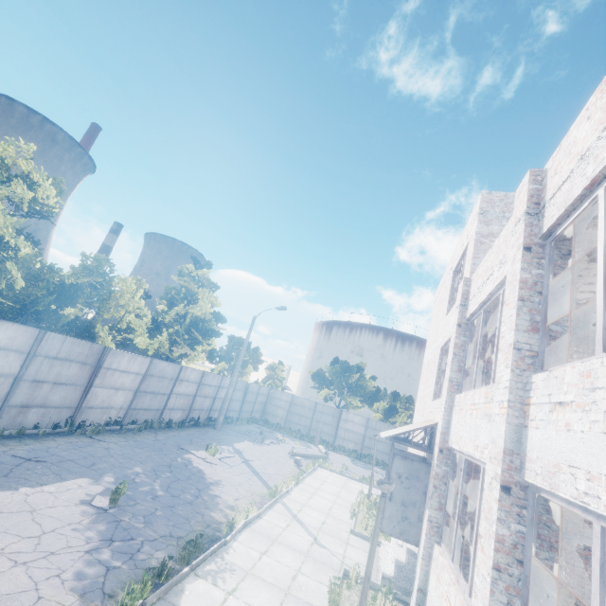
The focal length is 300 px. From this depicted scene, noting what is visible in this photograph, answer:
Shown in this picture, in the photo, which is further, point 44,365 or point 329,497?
point 329,497

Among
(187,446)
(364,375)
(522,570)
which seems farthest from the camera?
(364,375)

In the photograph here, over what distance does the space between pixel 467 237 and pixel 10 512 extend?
15.5 metres

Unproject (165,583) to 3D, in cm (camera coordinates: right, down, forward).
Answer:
(-278, 567, 612)

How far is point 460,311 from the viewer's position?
9.04 metres

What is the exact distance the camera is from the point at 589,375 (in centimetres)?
292

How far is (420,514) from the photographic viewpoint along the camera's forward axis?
8758 millimetres

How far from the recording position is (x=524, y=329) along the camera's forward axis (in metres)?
4.43

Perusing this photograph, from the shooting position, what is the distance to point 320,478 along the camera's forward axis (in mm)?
17516

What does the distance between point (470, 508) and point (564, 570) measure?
216 cm

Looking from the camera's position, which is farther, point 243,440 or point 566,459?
point 243,440

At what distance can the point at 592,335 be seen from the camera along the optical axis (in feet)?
26.8

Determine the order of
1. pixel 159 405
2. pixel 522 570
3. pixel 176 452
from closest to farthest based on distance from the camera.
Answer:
pixel 522 570 < pixel 176 452 < pixel 159 405

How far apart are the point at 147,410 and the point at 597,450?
767 inches

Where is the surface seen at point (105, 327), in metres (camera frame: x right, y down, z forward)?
(-14.14, 1.73, 21.70)

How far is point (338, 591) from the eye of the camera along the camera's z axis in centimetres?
709

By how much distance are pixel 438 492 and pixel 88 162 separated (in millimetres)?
98541

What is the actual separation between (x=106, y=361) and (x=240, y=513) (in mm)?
9429

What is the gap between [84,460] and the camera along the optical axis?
34.8 ft

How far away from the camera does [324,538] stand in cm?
1020

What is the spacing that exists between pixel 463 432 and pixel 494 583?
3.43 meters

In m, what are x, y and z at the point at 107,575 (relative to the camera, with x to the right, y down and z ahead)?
(-3.80, 5.29, 5.89)

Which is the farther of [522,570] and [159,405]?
[159,405]
